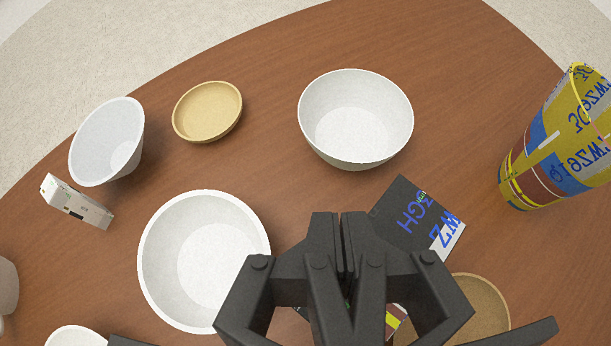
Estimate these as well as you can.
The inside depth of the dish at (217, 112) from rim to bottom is 0.5 inches.
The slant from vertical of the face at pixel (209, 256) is 90 deg.
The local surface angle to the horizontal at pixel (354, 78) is 77 deg.
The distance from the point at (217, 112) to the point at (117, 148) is 4.9 inches.
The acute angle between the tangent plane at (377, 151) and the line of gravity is 90 deg.
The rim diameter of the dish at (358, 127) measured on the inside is 3.7 inches.
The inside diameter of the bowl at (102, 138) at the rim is 3.6 inches.
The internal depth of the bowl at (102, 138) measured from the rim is 1.5 inches.
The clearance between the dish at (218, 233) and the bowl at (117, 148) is 2.2 inches.
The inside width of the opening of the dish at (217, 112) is 2.8 inches.
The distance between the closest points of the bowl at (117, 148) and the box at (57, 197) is 0.2 inches.
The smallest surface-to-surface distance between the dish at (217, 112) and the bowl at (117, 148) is 1.2 inches.
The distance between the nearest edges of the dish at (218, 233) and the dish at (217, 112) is 2.5 inches.
